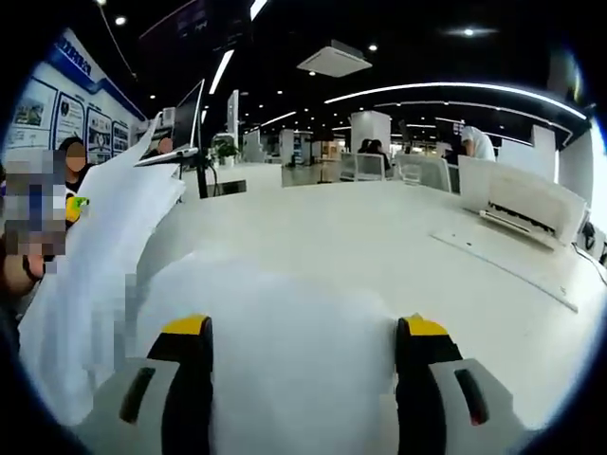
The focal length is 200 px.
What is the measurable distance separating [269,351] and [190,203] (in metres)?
0.460

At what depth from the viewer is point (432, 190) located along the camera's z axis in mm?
685

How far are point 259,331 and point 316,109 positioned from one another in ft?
18.704

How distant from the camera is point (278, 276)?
0.559 feet

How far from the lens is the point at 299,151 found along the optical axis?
4.864m

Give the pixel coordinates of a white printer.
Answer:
(526, 204)

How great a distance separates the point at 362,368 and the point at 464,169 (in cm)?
53.4

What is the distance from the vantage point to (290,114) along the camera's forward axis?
15.289 feet

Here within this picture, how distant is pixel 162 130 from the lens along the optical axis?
3.260m

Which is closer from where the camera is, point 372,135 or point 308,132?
point 308,132

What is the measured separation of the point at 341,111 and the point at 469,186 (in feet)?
18.382

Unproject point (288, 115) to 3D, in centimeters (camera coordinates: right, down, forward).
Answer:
(-40.1, -305.3, 466.6)

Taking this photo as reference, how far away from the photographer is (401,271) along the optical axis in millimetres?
173

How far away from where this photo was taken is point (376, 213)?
0.349 m

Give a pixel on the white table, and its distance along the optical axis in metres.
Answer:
(379, 237), 0.250 metres

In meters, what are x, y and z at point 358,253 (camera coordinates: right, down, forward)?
(0.059, 0.025, 0.209)

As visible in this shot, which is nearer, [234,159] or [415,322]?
[415,322]

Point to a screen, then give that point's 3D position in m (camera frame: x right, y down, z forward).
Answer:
[187, 121], at (-0.390, -0.364, 0.513)

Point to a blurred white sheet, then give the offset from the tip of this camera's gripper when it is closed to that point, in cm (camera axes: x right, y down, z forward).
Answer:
[294, 313], offset (-1.8, 0.2, 0.1)

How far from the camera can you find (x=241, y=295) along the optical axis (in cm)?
14.4

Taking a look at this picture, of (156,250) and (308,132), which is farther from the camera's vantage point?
(308,132)
